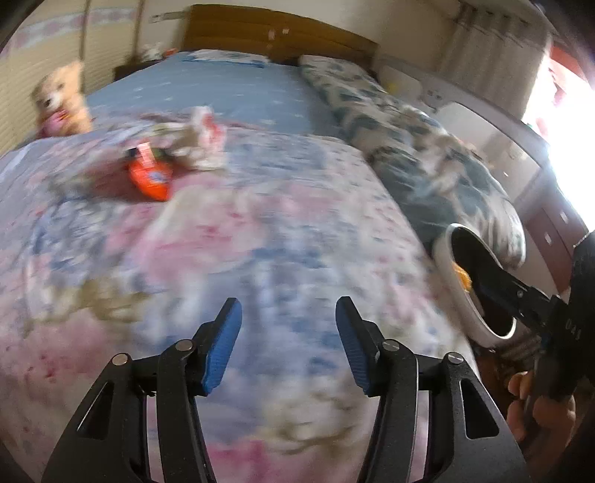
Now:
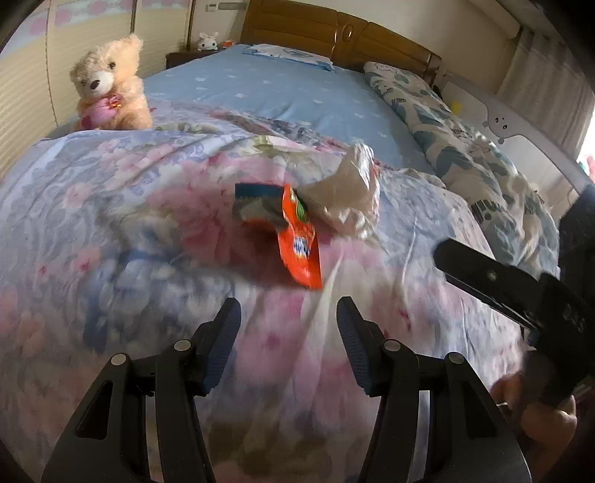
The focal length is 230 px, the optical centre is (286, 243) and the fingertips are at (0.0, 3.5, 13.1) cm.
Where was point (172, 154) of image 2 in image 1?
[98, 144]
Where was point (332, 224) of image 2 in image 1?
[184, 164]
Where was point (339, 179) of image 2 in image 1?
[183, 132]
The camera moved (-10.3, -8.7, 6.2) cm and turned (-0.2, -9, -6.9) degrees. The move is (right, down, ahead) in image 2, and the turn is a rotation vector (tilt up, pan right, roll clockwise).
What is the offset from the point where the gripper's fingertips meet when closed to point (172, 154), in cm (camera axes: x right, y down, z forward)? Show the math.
Same point in image 1: (98, 144)
Lens distortion: too large to triangulate
Estimated depth ≈ 22.0 cm
Right of the camera ≈ -12.7 cm
Down from the camera ≈ -10.1 cm
Offset = (right, down, depth) - fingertips = (-12.7, -10.1, 22.0) - (0.0, 3.5, 13.1) = (-12.7, -13.6, 8.9) cm
Between the fingers? no
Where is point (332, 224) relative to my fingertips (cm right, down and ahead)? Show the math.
Same point in image 1: (184, 164)
Lens distortion: too large to triangulate
Estimated depth ≈ 17.7 cm
Right of the camera = (x - centre x) × depth / focal length = (332 - 286) × 17.7 / 230 = 3.5 cm
Down from the camera = (y - centre y) × depth / focal length = (224 - 243) × 17.7 / 230 = -1.5 cm
Offset = (right, down, depth) - fingertips = (3.5, -1.5, 17.7) - (0.0, 3.5, 13.1) = (3.5, -5.0, 4.6) cm
Between the fingers? no
